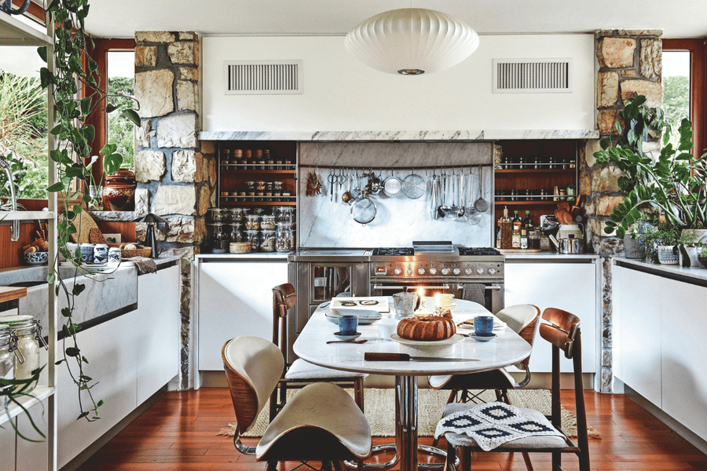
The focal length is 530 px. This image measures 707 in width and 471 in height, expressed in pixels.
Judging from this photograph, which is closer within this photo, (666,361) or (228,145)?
(666,361)

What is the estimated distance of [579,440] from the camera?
75.4 inches

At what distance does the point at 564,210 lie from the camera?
4449mm

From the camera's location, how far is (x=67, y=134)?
5.13 ft

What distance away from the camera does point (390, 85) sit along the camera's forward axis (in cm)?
426

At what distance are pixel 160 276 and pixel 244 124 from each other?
4.56 feet

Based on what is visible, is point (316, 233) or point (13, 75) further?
point (316, 233)

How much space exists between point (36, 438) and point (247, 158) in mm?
2845

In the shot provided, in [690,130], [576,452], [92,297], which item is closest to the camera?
[576,452]

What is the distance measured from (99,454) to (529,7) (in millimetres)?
3877

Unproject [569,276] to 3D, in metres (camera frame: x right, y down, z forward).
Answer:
(1.63, 0.31, 4.01)

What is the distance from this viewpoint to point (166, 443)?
121 inches

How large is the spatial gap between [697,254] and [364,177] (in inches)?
99.1

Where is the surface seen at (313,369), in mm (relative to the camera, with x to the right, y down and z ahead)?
(-208, 690, 2750)

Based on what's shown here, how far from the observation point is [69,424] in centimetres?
254

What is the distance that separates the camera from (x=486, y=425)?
197 cm

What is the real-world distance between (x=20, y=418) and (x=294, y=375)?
3.85 ft

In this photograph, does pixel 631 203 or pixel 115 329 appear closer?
pixel 115 329

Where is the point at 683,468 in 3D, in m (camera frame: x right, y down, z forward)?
(1.69, 1.19, 2.73)

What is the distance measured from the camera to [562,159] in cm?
450

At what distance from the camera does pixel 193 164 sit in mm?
4109

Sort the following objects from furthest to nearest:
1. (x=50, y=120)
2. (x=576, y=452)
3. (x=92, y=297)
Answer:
(x=92, y=297)
(x=576, y=452)
(x=50, y=120)

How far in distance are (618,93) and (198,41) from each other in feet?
10.7
